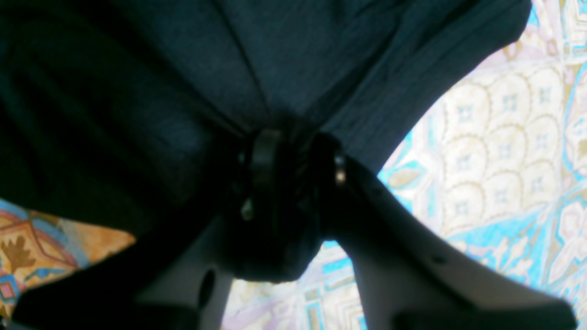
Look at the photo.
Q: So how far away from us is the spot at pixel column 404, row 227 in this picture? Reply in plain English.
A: Roughly 7 cm from the viewpoint.
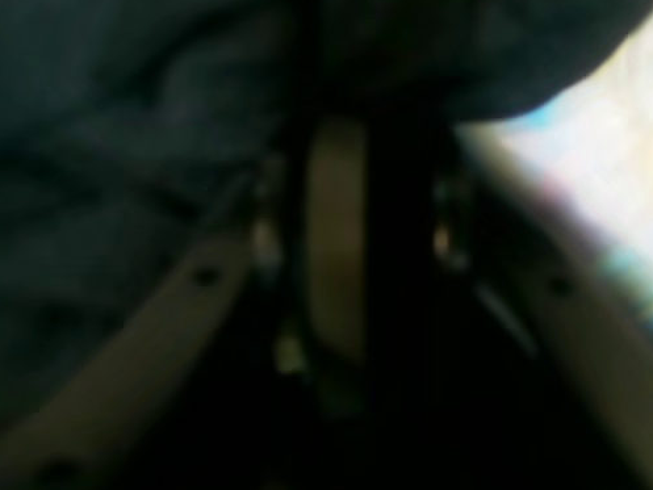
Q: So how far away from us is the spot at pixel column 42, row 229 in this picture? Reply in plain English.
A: Roughly 14 cm from the viewpoint.
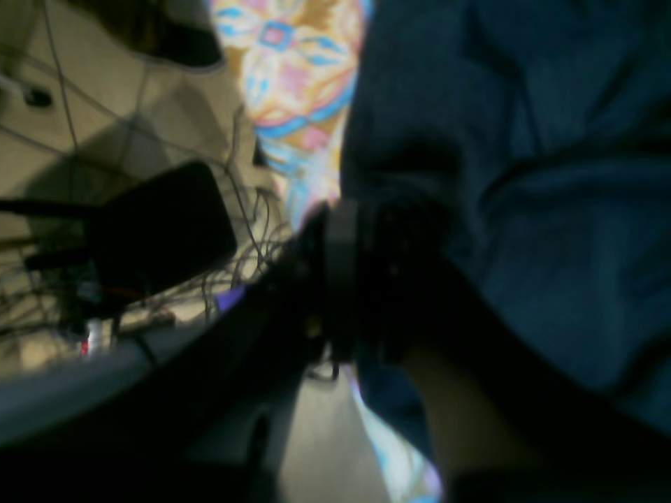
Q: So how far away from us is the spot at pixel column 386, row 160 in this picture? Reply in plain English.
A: Roughly 14 cm from the viewpoint.
